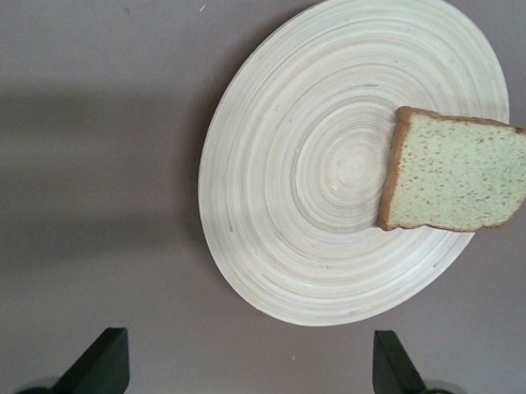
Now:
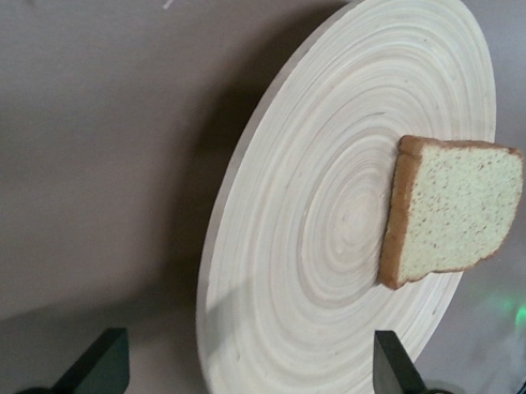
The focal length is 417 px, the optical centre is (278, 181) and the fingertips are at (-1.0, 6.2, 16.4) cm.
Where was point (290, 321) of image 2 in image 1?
[283, 226]
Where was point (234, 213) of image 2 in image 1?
[223, 132]
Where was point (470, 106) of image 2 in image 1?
[477, 87]
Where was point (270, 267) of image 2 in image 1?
[264, 180]
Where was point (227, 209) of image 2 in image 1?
[216, 127]
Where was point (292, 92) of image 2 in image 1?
[267, 60]
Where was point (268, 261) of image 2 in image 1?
[261, 175]
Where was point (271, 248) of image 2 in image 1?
[264, 167]
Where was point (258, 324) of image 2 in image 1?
[251, 217]
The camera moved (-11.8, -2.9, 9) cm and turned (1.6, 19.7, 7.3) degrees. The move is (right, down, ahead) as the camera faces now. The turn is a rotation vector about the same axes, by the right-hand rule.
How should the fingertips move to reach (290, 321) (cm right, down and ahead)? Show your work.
In image 1: (283, 226)
Lens distortion: small
Corrected for the turn = (283, 226) rotated by (-1.6, -19.7, -7.3) degrees = (141, 249)
Disparity in x = 141 - 290 = -149 px
Pixels from centre = 141 - 278 = -137 px
Depth = (focal length · move right - pixels from centre · move ahead) / disparity = (417 · (-11.8) - (-137) · 9) / (-149) = (-4920.6 - (-1233)) / (-149) = -3687.6 / (-149) = 24.7 cm
Right of the camera = (x - centre x) · depth / focal length = (290 - 278) · 24.7 / 417 = 0.7 cm
Down from the camera = (y - centre y) · depth / focal length = (321 - 181) · 24.7 / 417 = 8.3 cm
Offset = (right, down, depth) - fingertips = (0.7, 8.3, 24.7) - (-1.0, 6.2, 16.4) = (1.7, 2.1, 8.3) cm
Between the fingers? no
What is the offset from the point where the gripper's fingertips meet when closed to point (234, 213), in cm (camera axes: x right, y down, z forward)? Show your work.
In image 1: (223, 132)
Lens distortion: small
Corrected for the turn = (223, 132) rotated by (-1.6, -19.7, -7.3) degrees = (58, 157)
Disparity in x = 58 - 234 = -176 px
Pixels from centre = 58 - 278 = -220 px
Depth = (focal length · move right - pixels from centre · move ahead) / disparity = (417 · (-11.8) - (-220) · 9) / (-176) = (-4920.6 - (-1980)) / (-176) = -2940.6 / (-176) = 16.7 cm
Right of the camera = (x - centre x) · depth / focal length = (234 - 278) · 16.7 / 417 = -1.8 cm
Down from the camera = (y - centre y) · depth / focal length = (213 - 181) · 16.7 / 417 = 1.3 cm
Offset = (right, down, depth) - fingertips = (-1.8, 1.3, 16.7) - (-1.0, 6.2, 16.4) = (-0.8, -4.9, 0.3) cm
Between the fingers? no
